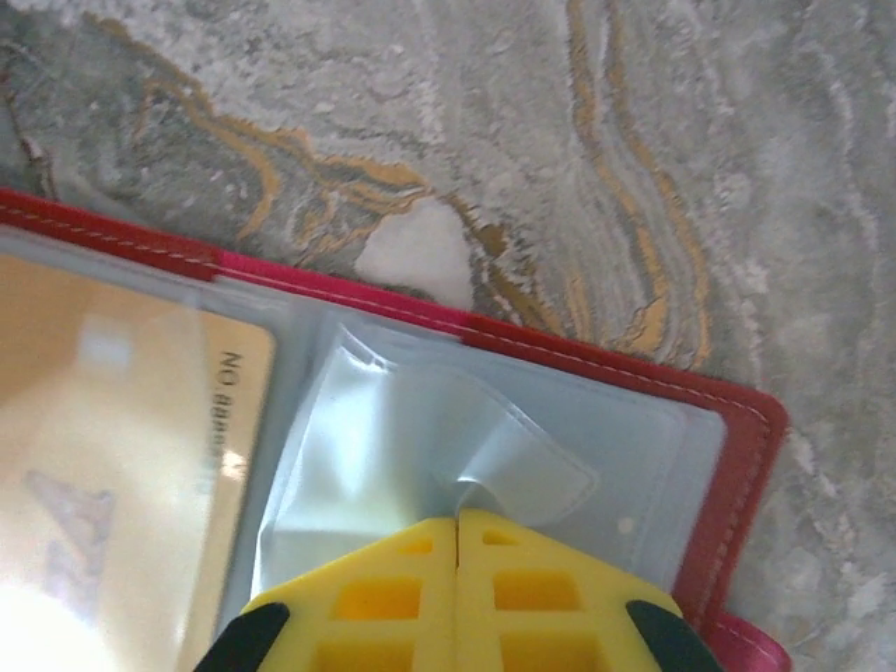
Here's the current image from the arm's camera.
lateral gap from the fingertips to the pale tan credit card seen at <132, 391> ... Left by 54 millimeters
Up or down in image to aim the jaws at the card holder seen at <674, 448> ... Up
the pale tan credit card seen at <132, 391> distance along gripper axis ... 8 millimeters
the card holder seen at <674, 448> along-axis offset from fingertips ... 9 millimeters
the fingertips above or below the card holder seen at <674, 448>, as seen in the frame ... Below
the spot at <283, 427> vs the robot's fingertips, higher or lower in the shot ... Higher
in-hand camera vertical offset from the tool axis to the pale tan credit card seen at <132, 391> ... Up by 25 millimeters
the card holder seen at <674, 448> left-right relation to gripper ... Right
